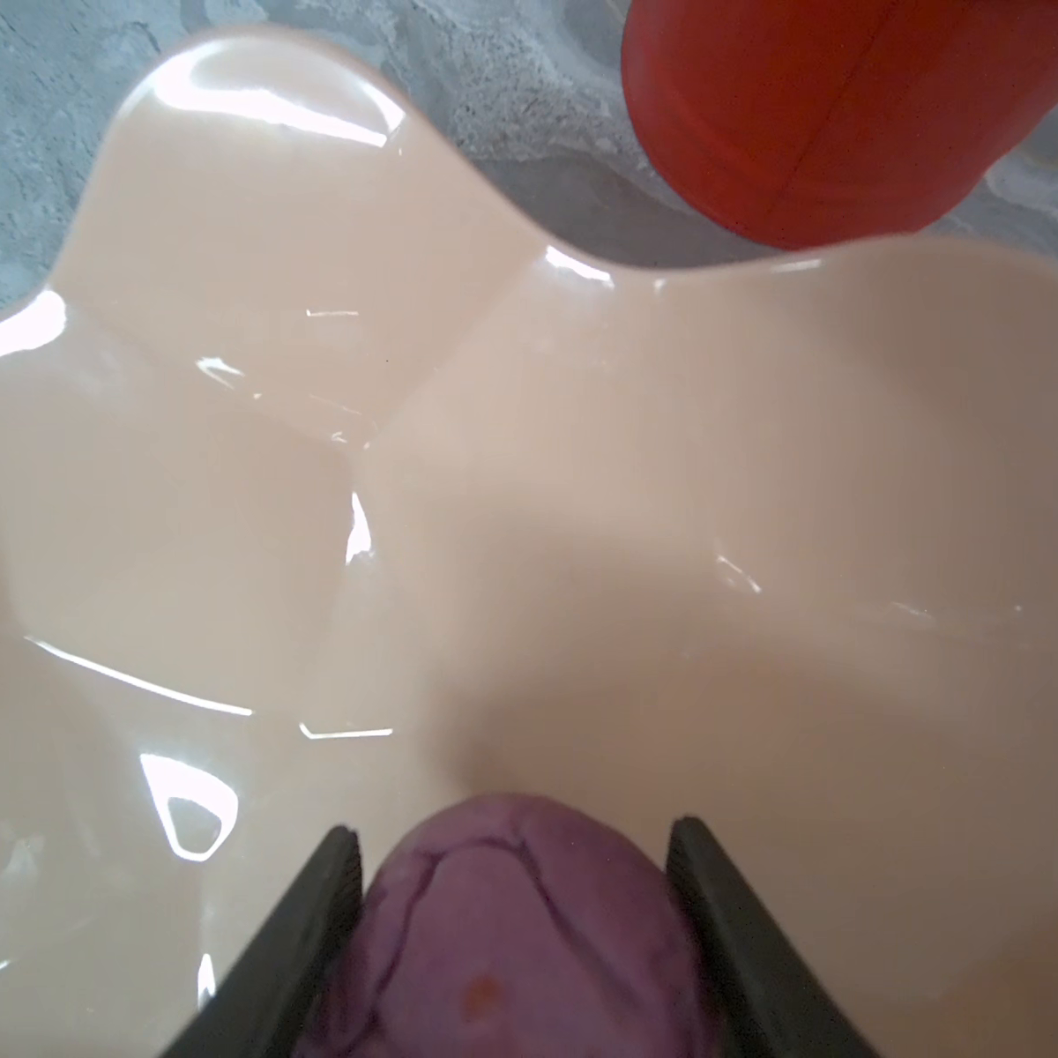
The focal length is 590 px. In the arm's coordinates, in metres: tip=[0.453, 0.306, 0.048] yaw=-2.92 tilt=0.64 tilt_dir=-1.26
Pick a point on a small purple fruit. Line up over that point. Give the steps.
Small purple fruit: at (515, 935)
Where the gripper would land: (497, 855)
Error right in the picture ≈ 0.004 m
Error up in the picture ≈ 0.001 m
Picture right, in the arm's axes = (cos(yaw), sin(yaw)) = (cos(-2.92), sin(-2.92)) = (-0.976, -0.220)
Picture up, in the arm's axes = (-sin(yaw), cos(yaw)) = (0.220, -0.976)
Move = error right × picture right + error up × picture up = 0.004 × (-0.976, -0.220) + 0.001 × (0.220, -0.976) = (-0.004, -0.002) m
Goal = tip + move = (0.453, 0.306) + (-0.004, -0.002) = (0.449, 0.304) m
Distance to move = √((-0.004)² + (-0.002)²) = 0.004 m
Lined up to begin with (within 0.02 m)? 0.004 < 0.02, so yes
